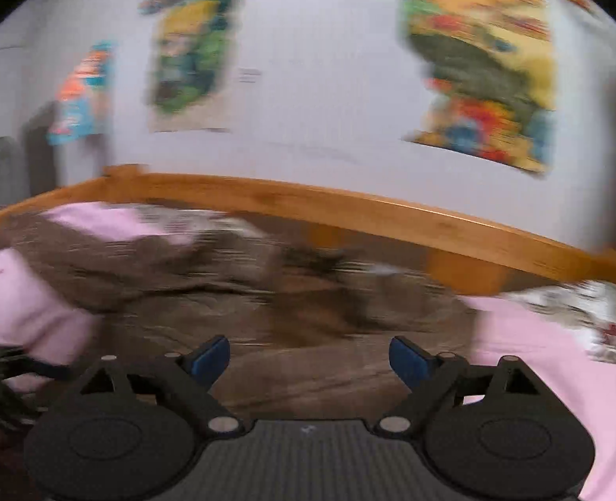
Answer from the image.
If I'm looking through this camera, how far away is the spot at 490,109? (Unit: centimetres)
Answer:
35.0 cm
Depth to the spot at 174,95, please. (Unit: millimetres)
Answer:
563 mm
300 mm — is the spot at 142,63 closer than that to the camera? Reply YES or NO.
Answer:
NO
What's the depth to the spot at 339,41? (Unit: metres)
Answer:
0.407 m
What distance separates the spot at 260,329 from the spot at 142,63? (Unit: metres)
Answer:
0.748 m
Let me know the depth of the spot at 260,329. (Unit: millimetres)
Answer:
337 mm
